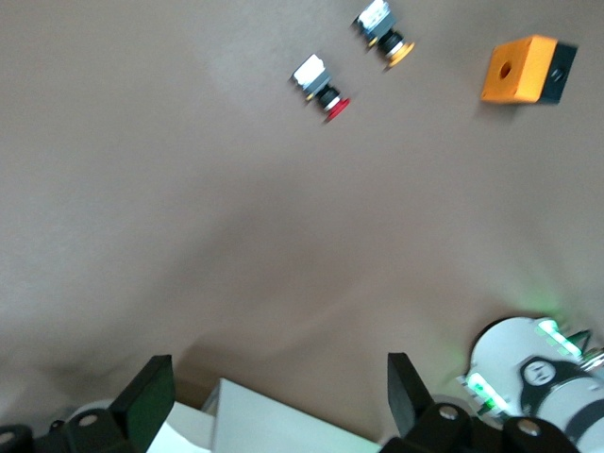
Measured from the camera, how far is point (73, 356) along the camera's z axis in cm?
54.7

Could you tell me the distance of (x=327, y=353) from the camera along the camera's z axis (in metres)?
0.612

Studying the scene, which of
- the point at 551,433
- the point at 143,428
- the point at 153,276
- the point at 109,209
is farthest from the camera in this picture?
the point at 153,276

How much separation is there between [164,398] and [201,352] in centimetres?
46.8

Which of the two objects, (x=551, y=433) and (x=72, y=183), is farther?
(x=72, y=183)

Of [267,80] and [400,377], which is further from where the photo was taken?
[267,80]

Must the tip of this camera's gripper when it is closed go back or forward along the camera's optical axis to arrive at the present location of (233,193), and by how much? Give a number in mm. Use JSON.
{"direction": "forward", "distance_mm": 348}

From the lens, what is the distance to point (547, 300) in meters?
0.653

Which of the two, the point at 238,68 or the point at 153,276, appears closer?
the point at 238,68

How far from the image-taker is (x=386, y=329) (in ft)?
2.026

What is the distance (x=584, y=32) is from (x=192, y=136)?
0.571 m

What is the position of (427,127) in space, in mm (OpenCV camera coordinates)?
(179, -145, 526)

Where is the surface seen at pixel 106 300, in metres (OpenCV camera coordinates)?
(-0.289, 0.106, 0.529)

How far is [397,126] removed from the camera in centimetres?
51.8

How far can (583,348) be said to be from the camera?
671 millimetres

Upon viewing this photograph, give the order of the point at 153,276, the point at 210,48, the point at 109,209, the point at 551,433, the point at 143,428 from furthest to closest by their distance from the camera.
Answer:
the point at 153,276 > the point at 109,209 > the point at 210,48 > the point at 143,428 > the point at 551,433

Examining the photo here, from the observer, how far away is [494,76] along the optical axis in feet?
1.644

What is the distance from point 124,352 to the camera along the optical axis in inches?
21.94

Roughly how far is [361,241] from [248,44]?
0.315 m

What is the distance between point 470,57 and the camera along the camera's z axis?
50.4 cm

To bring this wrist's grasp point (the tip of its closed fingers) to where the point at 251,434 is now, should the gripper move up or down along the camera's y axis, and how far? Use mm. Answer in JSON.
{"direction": "down", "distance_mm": 232}

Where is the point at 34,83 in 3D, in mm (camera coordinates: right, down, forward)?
(-324, -174, 434)

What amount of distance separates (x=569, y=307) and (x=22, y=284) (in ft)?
2.947

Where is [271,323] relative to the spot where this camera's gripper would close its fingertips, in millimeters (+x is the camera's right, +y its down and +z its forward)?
(-41, 91, 416)

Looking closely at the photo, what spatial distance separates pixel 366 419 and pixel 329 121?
0.533 m

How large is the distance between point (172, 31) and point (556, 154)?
584mm

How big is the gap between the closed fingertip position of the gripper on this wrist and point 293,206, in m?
0.377
